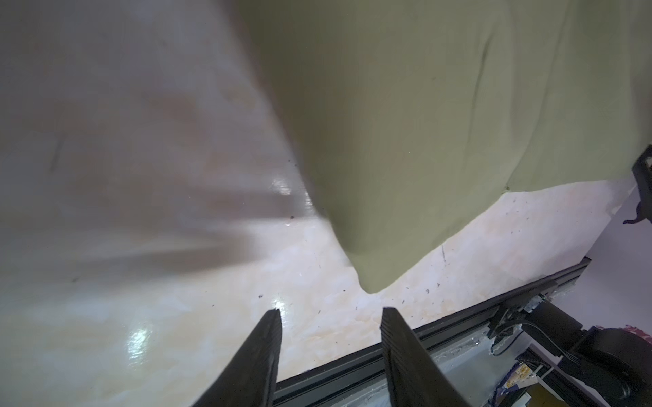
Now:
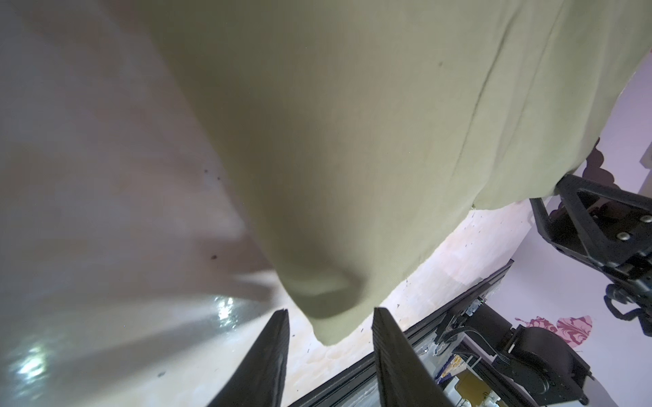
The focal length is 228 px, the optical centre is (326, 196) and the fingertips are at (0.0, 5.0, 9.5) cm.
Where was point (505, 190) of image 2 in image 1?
[543, 172]
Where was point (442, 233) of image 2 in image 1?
[472, 211]
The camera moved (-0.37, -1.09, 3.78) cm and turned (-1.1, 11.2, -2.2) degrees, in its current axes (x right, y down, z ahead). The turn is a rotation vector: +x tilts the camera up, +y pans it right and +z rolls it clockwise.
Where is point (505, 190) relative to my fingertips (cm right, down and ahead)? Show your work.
Same point in image 1: (543, 172)
Lens distortion: small
Corrected for the turn = (543, 172) rotated by (1.1, -11.2, 2.2) degrees = (472, 178)
Disparity in x = 472 - 505 = -33 px
Pixels from centre = 472 - 326 = 146 px
Depth = (focal length · move right - pixels from centre · move ahead) / disparity = (228 · (-0.37) - 146 · 3.78) / (-33) = (-84.36 - 551.88) / (-33) = -636.24 / (-33) = 19.3 cm
Right of the camera = (x - centre x) · depth / focal length = (505 - 326) · 19.3 / 228 = 15.2 cm
Down from the camera = (y - centre y) · depth / focal length = (190 - 196) · 19.3 / 228 = -0.5 cm
Offset = (right, down, depth) - fingertips = (15.2, -0.5, 19.3) - (0.0, 5.0, 9.5) = (15.2, -5.5, 9.8) cm
Between the fingers? no
